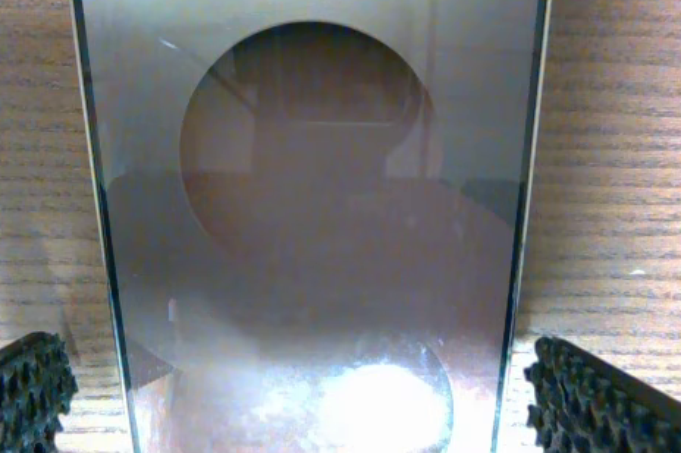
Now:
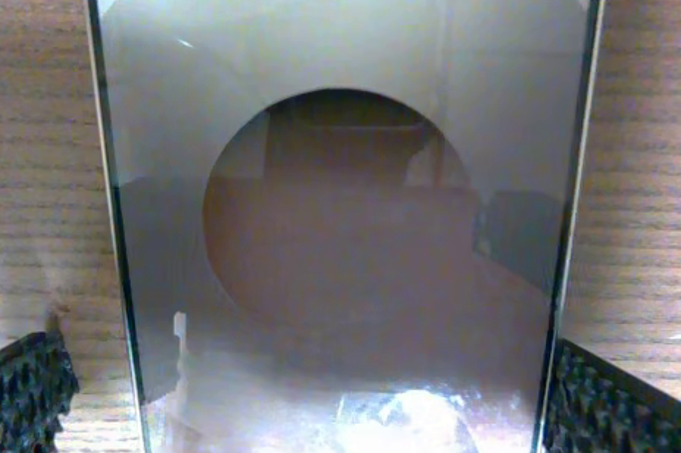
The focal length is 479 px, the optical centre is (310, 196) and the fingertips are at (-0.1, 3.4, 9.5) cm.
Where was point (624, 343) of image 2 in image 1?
[586, 279]
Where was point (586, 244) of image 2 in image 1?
[547, 183]
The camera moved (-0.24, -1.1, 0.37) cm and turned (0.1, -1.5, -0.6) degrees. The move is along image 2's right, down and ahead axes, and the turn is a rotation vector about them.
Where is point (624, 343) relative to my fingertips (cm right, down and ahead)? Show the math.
Match in image 1: (586, 279)
Lens distortion: small
With the camera's turn undone = (586, 279) rotated by (-0.1, 1.5, 0.6) degrees = (602, 284)
Shift in y = 284 − 343 = -59 px
Pixels from centre = 284 − 196 = 88 px
Depth = (focal length × move down − pixels from centre × move ahead) ÷ shift = (479 × (-1.1) − 88 × 0.37) ÷ (-59) = (-526.9 − 32.56) ÷ (-59) = -559.46 ÷ (-59) = 9.5 cm
Right of the camera = (x − centre x) × depth ÷ focal length = (624 − 310) × 9.5 ÷ 479 = 6.2 cm
Down from the camera = (y − centre y) × depth ÷ focal length = (343 − 196) × 9.5 ÷ 479 = 2.9 cm
Offset = (right, down, depth) − fingertips = (6.2, 2.9, 9.5) − (-0.1, 3.4, 9.5) = (6.3, -0.5, 0.0) cm
Between the fingers? no
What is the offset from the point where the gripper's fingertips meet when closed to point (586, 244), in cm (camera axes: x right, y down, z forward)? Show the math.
Match in image 1: (547, 183)
Lens distortion: small
With the camera's turn undone = (547, 183) rotated by (-0.1, 1.5, 0.6) degrees = (563, 186)
Shift in y = 186 − 244 = -58 px
Pixels from centre = 186 − 196 = -10 px
Depth = (focal length × move down − pixels from centre × move ahead) ÷ shift = (479 × (-1.1) − (-10) × 0.37) ÷ (-58) = (-526.9 − (-3.7)) ÷ (-58) = -523.2 ÷ (-58) = 9.0 cm
Right of the camera = (x − centre x) × depth ÷ focal length = (586 − 310) × 9.0 ÷ 479 = 5.2 cm
Down from the camera = (y − centre y) × depth ÷ focal length = (244 − 196) × 9.0 ÷ 479 = 0.9 cm
Offset = (right, down, depth) − fingertips = (5.2, 0.9, 9.0) − (-0.1, 3.4, 9.5) = (5.3, -2.5, -0.5) cm
Between the fingers? no
